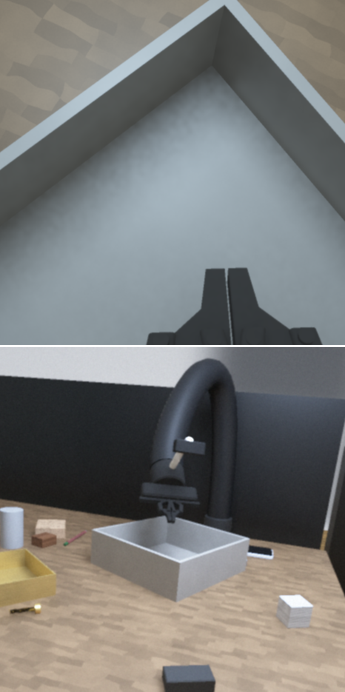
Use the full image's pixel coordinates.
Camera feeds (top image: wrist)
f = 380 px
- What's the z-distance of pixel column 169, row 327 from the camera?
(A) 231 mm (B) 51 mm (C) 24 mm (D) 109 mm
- A
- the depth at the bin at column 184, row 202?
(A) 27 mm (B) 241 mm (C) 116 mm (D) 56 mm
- B
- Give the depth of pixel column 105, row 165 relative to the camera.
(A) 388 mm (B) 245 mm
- B
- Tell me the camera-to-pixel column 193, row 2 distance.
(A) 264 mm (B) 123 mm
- A
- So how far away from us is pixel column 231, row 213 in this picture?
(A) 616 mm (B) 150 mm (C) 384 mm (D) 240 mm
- D
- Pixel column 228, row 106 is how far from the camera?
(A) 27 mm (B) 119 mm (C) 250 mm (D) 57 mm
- C
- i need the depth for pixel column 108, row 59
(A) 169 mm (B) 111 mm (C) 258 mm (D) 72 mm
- C
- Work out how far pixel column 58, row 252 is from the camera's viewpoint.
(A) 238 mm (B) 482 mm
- A
